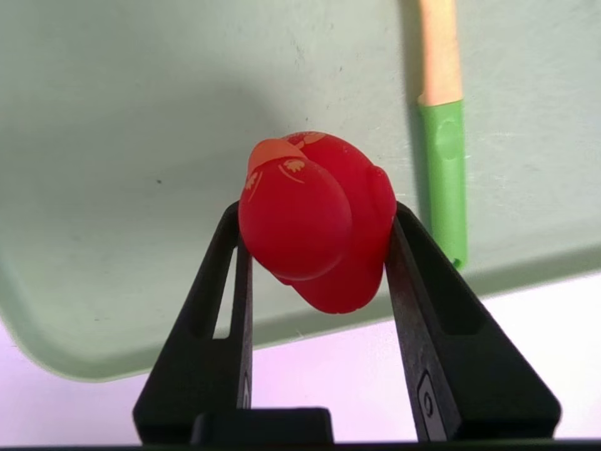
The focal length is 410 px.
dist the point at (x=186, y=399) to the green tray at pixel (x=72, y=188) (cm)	14.1
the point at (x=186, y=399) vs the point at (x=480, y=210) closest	point at (x=186, y=399)
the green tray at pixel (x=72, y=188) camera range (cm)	17.3
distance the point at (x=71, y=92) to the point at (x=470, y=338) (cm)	16.8
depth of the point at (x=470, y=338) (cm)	7.7
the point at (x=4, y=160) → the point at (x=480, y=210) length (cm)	21.2
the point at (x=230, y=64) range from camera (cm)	16.0
